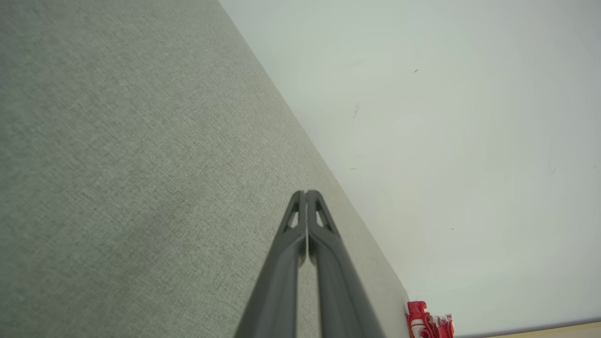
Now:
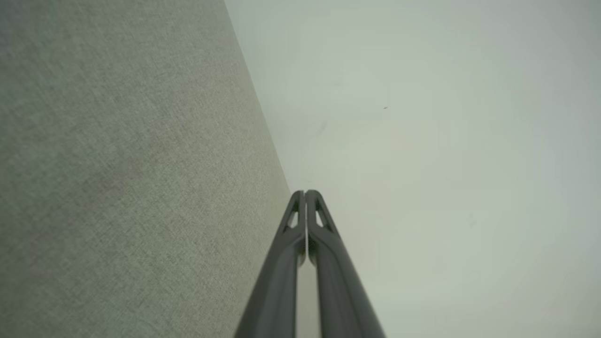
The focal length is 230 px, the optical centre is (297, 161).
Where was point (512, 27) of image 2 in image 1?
out of view
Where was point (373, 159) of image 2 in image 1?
[417, 130]
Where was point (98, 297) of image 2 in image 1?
[183, 282]
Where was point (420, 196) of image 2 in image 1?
[482, 156]
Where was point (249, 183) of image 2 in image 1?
[292, 176]
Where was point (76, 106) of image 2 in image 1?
[135, 133]
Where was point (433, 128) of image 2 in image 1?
[475, 79]
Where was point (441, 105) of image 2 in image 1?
[478, 51]
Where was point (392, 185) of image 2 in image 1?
[446, 152]
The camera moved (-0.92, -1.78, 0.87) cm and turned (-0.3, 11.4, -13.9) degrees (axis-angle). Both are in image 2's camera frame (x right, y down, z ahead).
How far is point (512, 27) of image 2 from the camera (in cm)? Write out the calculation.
In image 1: out of view, so can't triangulate
Depth by eye ≈ 43.3 cm
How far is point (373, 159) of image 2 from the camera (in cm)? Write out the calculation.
In image 1: (417, 130)
Lens distortion: small
Corrected for the turn = (417, 130) rotated by (0.3, -11.4, 13.9) degrees = (368, 153)
Disparity in y = 153 − 159 = -6 px, too small to triangulate
Depth by eye ≈ 63.6 cm
